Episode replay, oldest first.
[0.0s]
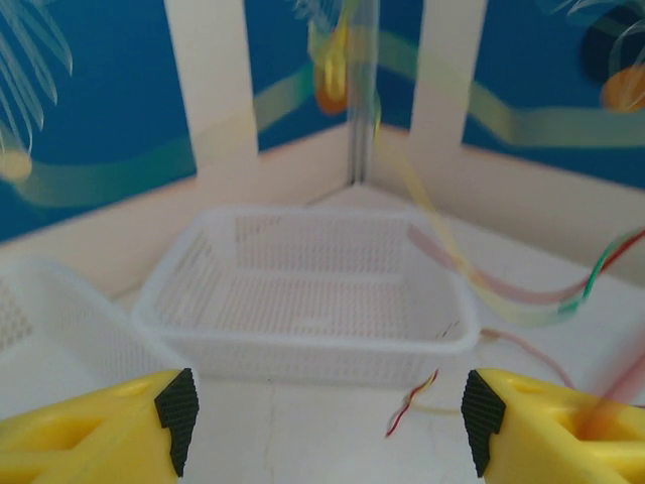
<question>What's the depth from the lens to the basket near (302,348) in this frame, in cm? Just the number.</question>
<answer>36.6</answer>
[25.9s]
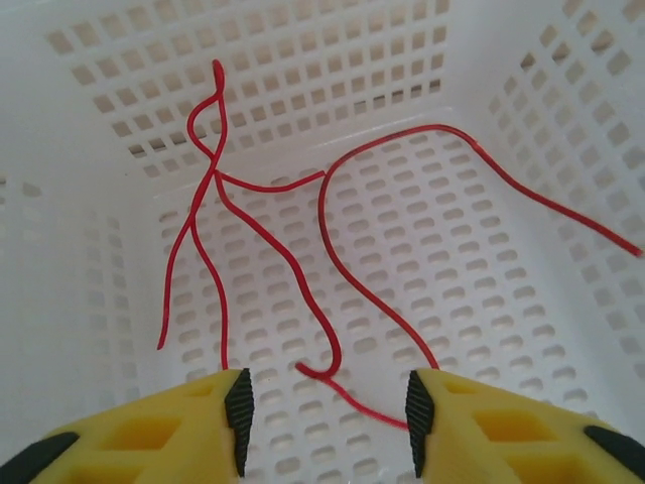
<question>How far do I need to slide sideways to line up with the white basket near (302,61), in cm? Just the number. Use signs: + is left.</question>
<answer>1.1</answer>
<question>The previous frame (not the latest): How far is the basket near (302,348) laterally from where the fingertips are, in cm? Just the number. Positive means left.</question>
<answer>2.2</answer>
